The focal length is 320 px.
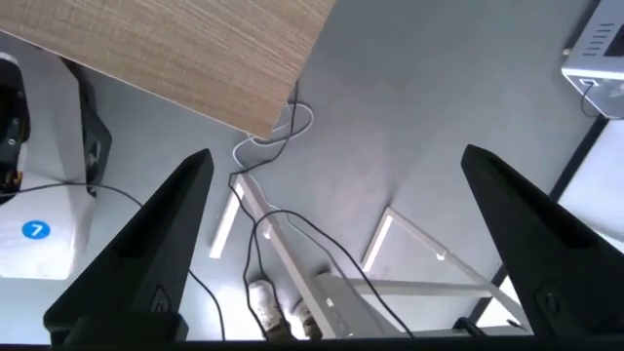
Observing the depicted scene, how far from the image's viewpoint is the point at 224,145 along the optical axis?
1.05 meters

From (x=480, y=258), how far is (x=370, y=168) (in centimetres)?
118.6

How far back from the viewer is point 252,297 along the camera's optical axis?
135.0 centimetres

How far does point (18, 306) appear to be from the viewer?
0.94m

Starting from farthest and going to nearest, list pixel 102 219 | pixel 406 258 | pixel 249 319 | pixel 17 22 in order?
pixel 406 258, pixel 249 319, pixel 102 219, pixel 17 22

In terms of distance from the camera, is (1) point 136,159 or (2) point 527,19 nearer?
(1) point 136,159

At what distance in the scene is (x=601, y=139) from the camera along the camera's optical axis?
6.493ft

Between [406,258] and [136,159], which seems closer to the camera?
[136,159]

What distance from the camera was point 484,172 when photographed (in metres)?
0.11

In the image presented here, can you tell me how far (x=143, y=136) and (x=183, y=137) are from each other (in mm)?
110

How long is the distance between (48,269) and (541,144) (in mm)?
2292

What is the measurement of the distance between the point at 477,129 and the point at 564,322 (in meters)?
1.68

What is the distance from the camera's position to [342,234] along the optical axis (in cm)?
142.1

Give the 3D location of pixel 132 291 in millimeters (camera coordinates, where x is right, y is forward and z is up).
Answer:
(-38, 67, -24)

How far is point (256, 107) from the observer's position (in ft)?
1.00

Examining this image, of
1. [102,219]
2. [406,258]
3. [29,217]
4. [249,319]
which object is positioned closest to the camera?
[29,217]

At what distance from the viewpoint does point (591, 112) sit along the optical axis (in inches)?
76.40

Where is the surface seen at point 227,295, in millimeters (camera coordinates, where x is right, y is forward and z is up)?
(-345, 1305, -495)

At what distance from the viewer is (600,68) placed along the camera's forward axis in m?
1.48

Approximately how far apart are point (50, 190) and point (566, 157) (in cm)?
260.9

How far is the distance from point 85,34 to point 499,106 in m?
1.75

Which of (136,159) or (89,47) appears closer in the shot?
(89,47)

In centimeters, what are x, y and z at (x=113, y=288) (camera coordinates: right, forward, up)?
(-4.2, 6.7, -2.4)
